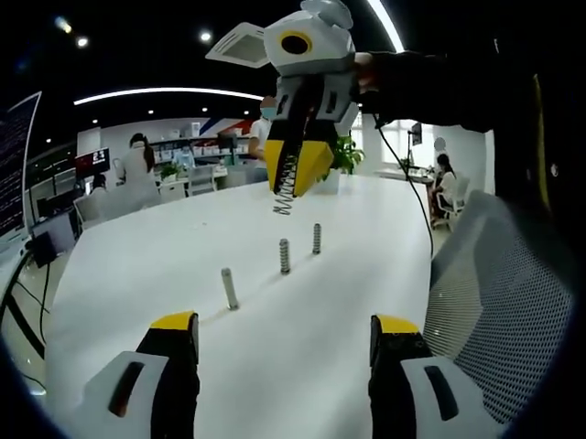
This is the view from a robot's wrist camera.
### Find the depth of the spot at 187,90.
about 287.4 centimetres

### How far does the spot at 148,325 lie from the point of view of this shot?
about 18.0 centimetres

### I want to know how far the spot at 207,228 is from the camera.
about 52.7 centimetres

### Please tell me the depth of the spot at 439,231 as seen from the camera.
about 246.0 centimetres

